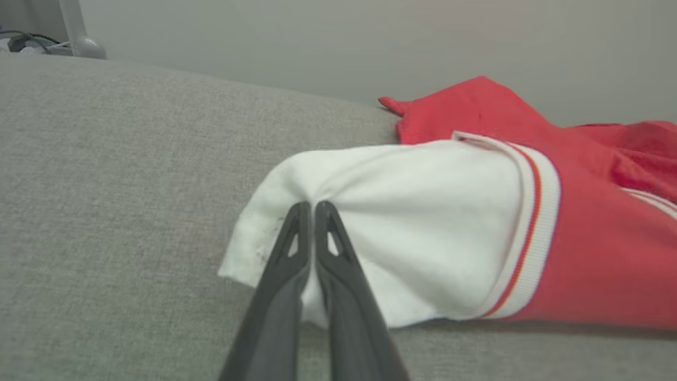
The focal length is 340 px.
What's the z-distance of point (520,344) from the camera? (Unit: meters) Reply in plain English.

The camera sees point (520,344) at a depth of 0.162 meters.

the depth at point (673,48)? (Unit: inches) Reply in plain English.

Measured from the camera, point (673,48) is 19.4 inches away.

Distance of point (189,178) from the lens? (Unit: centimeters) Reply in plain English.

Looking through the camera, point (189,178) is about 17.4 centimeters away.

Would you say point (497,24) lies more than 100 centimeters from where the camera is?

no

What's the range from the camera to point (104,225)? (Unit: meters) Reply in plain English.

The camera is separated from point (104,225) by 0.142 meters.

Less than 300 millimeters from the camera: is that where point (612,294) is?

yes

